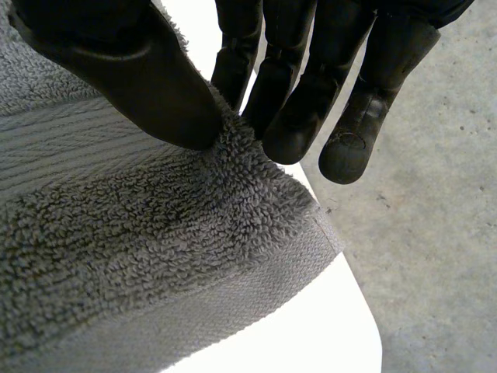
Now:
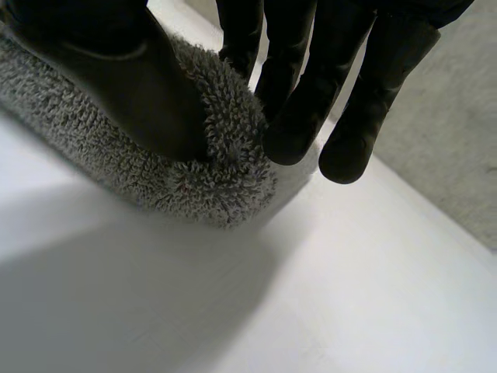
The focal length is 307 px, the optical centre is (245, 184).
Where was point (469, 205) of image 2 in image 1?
[351, 224]
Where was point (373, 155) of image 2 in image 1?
hidden
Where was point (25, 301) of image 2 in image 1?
out of view
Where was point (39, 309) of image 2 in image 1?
out of view
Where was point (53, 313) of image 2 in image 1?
out of view
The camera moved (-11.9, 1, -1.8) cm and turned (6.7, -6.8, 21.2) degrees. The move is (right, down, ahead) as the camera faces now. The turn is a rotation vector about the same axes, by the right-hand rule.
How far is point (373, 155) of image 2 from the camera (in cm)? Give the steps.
In image 1: hidden, so can't triangulate
Depth by eye ~ 60.9 cm
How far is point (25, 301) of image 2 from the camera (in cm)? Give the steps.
In image 1: out of view, so can't triangulate
Depth by eye ~ 17.5 cm
